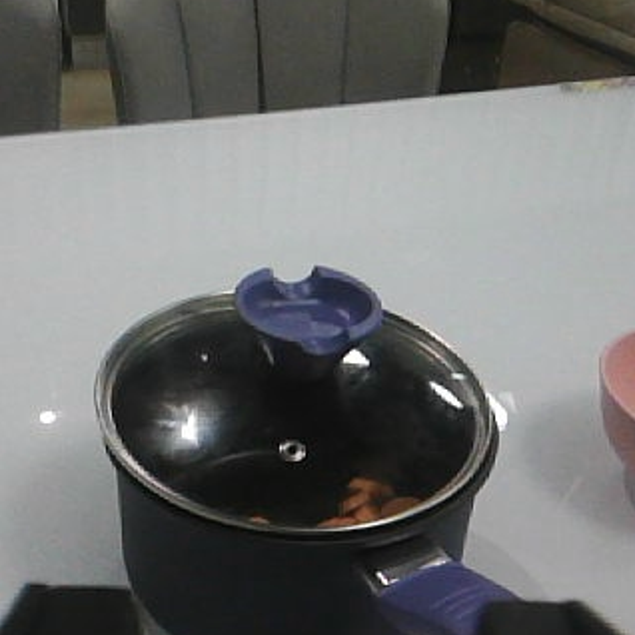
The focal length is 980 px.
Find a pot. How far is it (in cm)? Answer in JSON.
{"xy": [314, 400], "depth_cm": 39.9}
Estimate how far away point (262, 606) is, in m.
0.386
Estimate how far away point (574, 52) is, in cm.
171.7
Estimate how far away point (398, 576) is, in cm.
36.2
